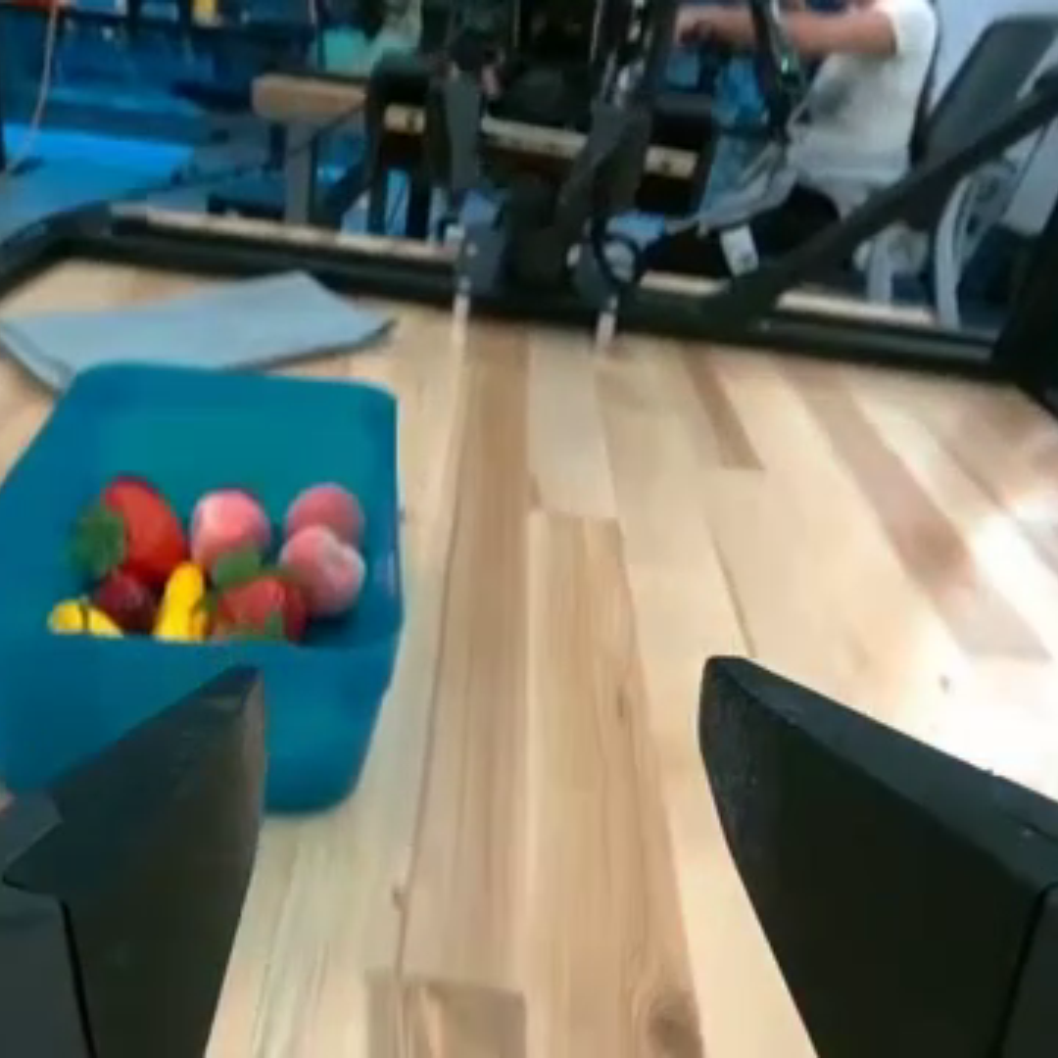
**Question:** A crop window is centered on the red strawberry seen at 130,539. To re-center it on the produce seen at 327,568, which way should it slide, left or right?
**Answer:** right

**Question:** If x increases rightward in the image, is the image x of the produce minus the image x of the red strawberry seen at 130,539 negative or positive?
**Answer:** positive

